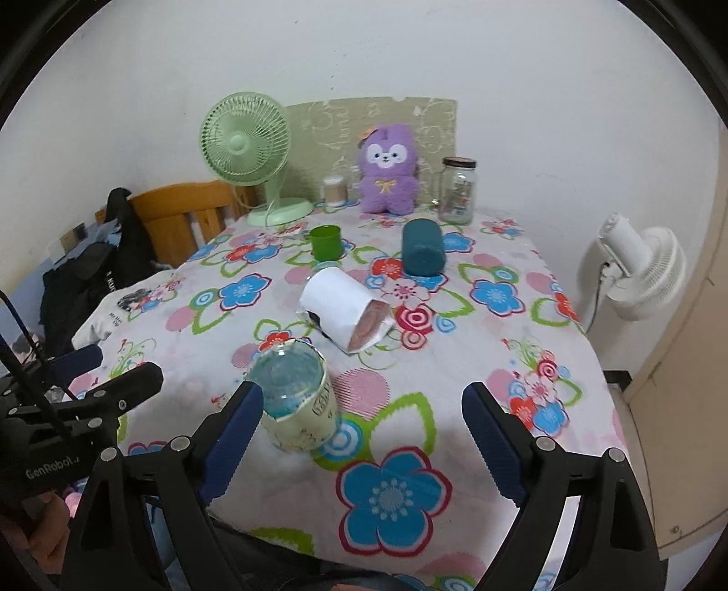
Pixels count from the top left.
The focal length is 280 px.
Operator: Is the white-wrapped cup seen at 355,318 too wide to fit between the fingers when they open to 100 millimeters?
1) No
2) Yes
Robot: 1
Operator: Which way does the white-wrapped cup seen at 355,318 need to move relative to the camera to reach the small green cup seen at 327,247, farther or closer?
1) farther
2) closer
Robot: 1
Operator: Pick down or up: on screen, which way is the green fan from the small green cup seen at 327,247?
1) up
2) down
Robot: 1
